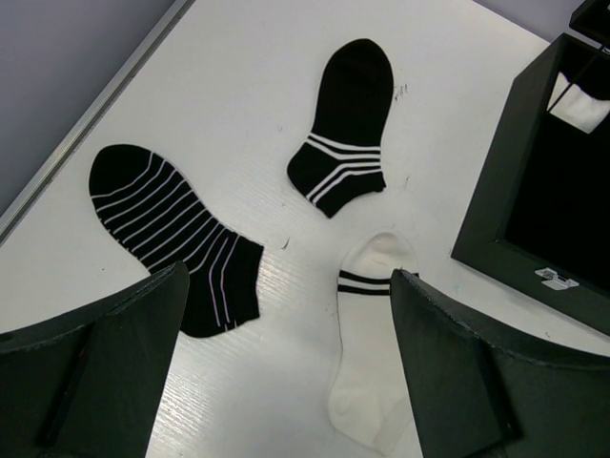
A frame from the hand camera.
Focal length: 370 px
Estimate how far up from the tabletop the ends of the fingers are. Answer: The drop is 20.3 cm.
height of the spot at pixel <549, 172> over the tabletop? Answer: Its height is 3.6 cm.
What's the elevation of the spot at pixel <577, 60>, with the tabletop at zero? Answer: It's 6.3 cm up.
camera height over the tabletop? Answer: It's 35.2 cm up.
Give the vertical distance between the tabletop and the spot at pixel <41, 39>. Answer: It's 5.5 cm up.
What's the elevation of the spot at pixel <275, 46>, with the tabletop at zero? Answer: Its height is 0.0 cm.
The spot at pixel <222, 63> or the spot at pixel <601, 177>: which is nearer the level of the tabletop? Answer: It's the spot at pixel <222, 63>.
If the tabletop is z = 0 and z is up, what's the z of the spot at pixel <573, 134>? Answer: Its height is 4.5 cm.
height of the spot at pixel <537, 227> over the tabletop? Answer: Its height is 3.1 cm.
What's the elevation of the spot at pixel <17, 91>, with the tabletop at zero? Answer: Its height is 3.8 cm.
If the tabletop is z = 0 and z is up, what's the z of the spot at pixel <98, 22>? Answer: Its height is 2.2 cm.
